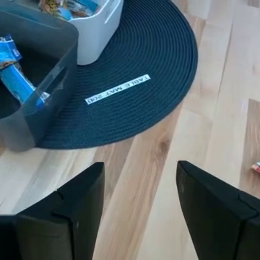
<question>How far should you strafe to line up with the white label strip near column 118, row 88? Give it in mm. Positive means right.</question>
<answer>-14</answer>
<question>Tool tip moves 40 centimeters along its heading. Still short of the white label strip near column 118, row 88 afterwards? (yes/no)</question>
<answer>no</answer>
